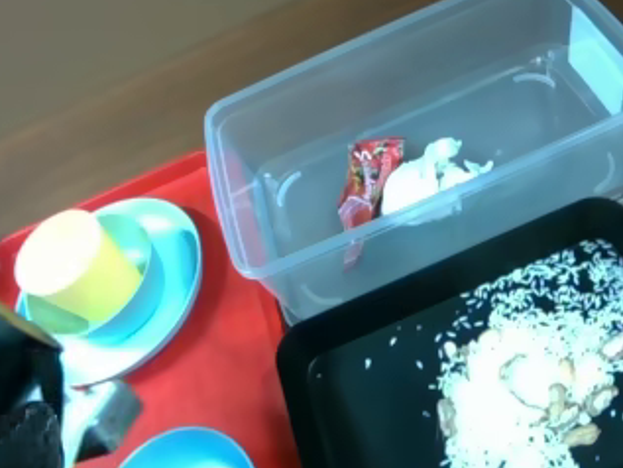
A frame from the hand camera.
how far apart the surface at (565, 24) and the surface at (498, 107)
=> About 8.9 cm
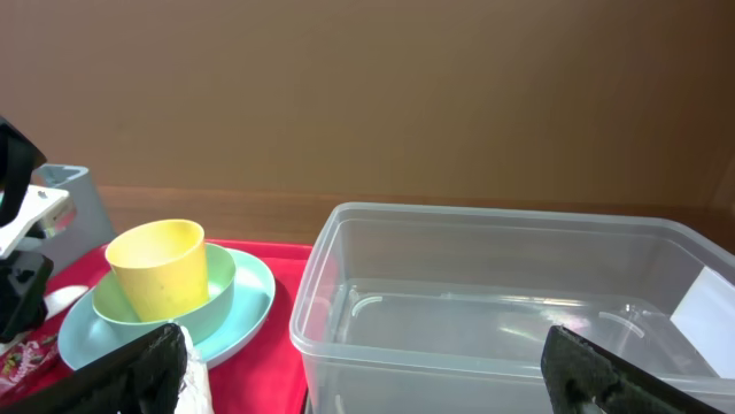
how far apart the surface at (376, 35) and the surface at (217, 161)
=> About 32.9 cm
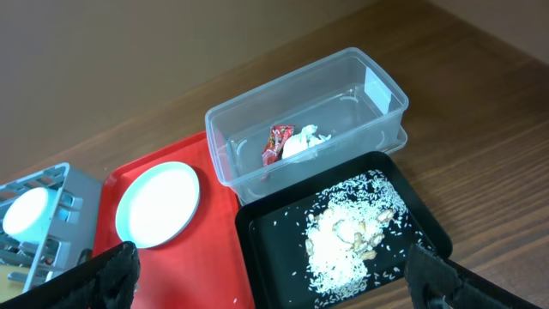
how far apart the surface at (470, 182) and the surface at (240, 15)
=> About 59.1 cm
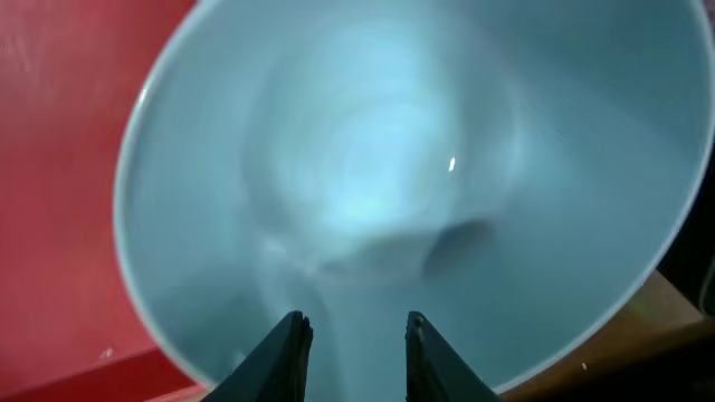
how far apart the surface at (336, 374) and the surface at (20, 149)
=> About 11.5 cm
